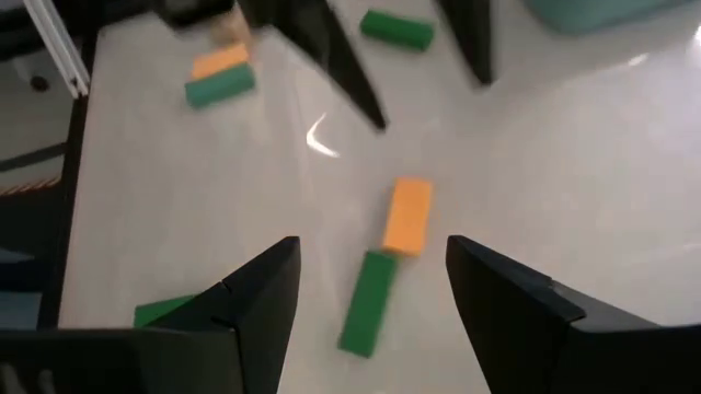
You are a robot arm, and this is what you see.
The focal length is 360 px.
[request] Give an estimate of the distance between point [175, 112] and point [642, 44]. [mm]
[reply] 459 mm
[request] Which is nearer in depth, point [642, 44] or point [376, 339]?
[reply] Point [376, 339]
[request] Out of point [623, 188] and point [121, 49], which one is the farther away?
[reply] Point [121, 49]
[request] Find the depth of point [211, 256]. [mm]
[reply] 308 mm
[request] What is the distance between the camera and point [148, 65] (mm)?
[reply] 421 mm
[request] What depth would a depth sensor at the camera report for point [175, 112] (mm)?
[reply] 383 mm
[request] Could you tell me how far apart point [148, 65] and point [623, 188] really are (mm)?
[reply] 497 mm
